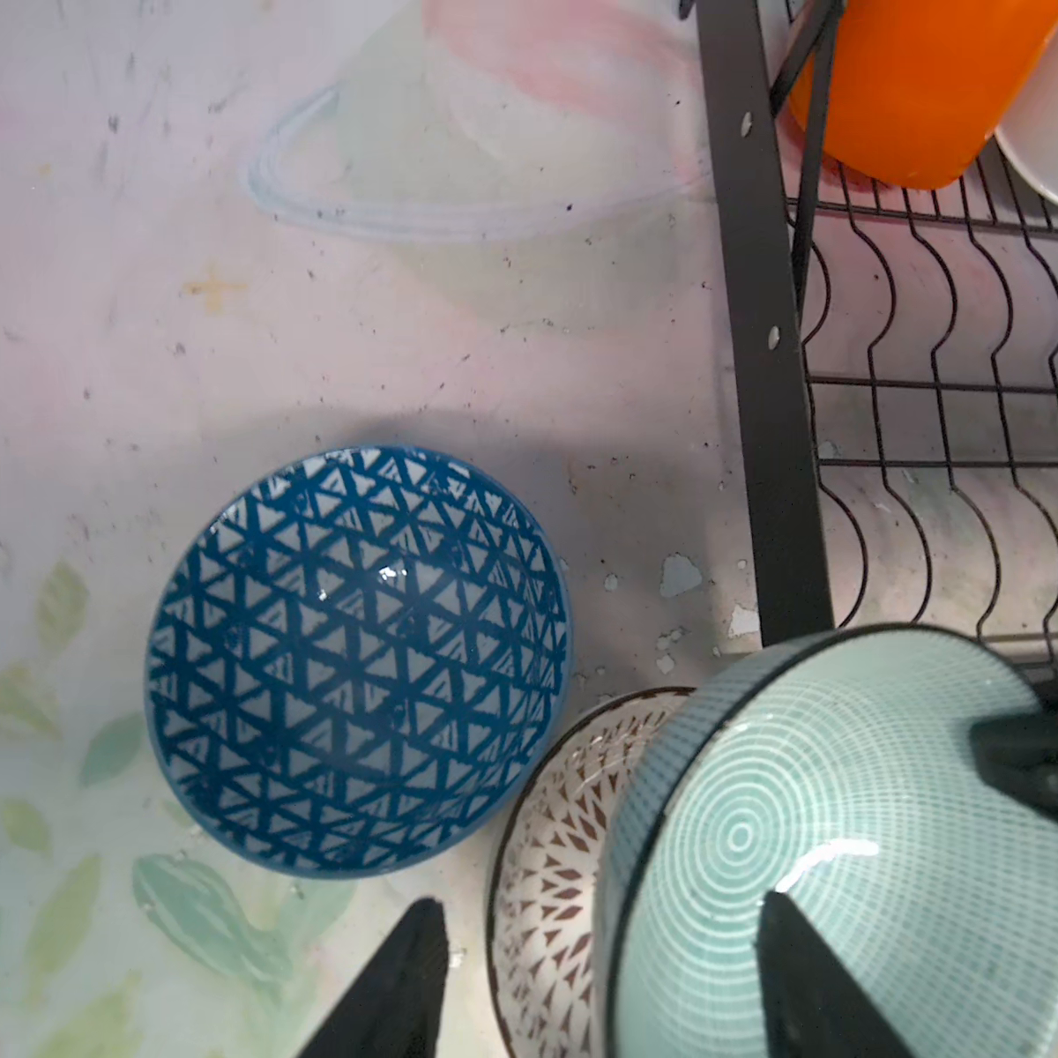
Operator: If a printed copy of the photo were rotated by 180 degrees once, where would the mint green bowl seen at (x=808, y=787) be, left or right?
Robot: left
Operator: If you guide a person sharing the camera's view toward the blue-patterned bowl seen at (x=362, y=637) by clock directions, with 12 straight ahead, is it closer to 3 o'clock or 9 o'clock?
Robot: 9 o'clock
